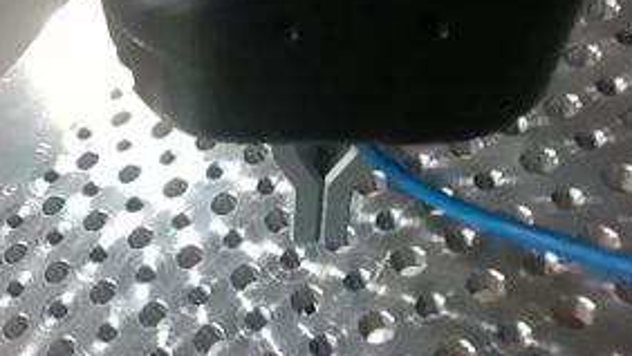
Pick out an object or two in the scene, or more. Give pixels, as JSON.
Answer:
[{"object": "cable", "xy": [545, 242]}]

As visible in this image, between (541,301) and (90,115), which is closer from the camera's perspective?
(541,301)

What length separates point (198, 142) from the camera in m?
0.226

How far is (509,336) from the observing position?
0.527ft

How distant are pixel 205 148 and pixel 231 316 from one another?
0.212 ft

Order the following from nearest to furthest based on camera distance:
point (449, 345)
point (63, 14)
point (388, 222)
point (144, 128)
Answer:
point (449, 345) < point (388, 222) < point (144, 128) < point (63, 14)

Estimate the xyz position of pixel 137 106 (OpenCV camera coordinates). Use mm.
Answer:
(-65, -26, 245)

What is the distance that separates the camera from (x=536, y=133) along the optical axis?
0.194 m

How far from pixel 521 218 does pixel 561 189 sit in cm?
1.3

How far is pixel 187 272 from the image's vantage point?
0.636ft

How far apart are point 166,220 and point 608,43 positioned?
141 millimetres

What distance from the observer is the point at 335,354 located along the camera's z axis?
0.550ft

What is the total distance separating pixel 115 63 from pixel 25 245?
0.274 ft

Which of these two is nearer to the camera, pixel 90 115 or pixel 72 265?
pixel 72 265

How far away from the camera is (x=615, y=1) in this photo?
0.711 ft

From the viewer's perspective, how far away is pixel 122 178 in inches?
8.83

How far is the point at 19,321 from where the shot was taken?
0.198 meters

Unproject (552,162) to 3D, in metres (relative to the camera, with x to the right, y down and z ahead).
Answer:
(0.062, -0.004, 0.187)
